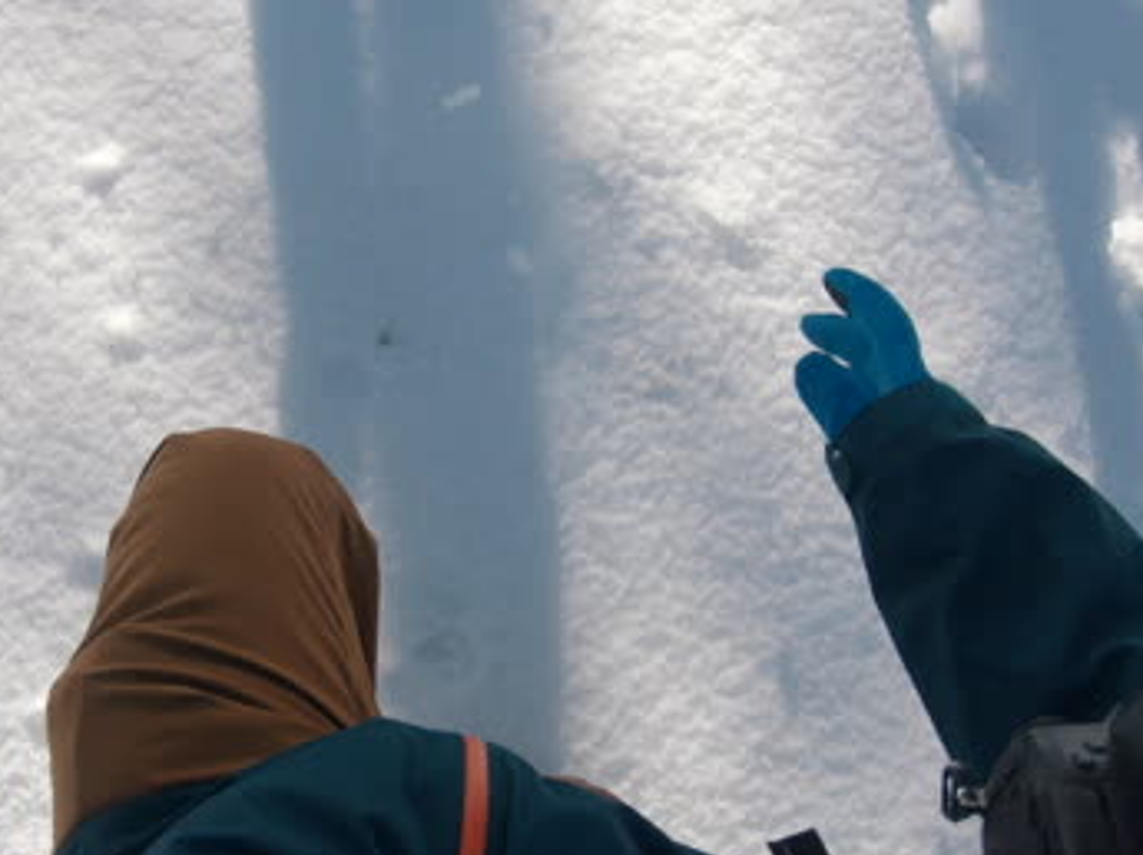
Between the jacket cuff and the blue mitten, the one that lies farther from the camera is the blue mitten.
